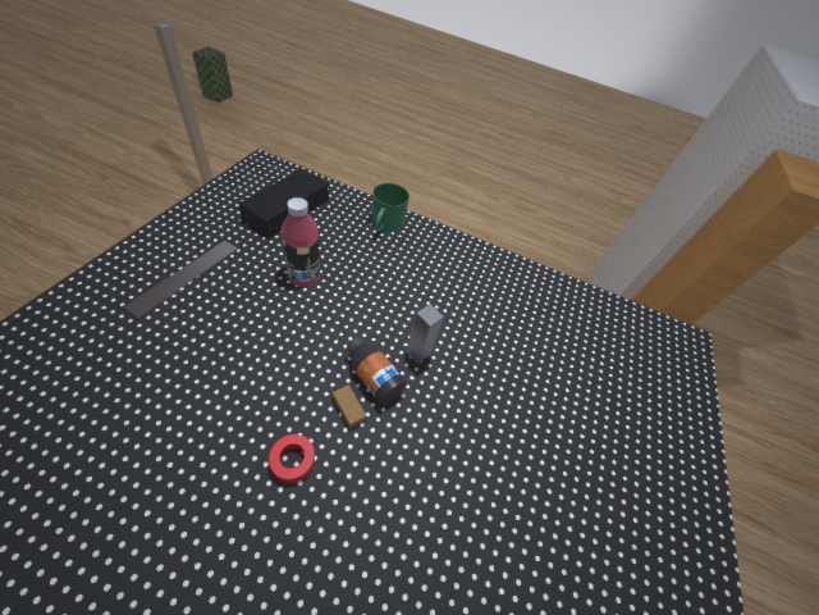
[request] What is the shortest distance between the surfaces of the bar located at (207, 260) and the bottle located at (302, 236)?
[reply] 0.113 metres
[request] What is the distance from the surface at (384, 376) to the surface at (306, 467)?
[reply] 0.158 metres
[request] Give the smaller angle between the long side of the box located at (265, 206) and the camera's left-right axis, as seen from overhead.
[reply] 56°
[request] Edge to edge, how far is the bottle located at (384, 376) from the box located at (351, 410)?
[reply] 0.020 metres
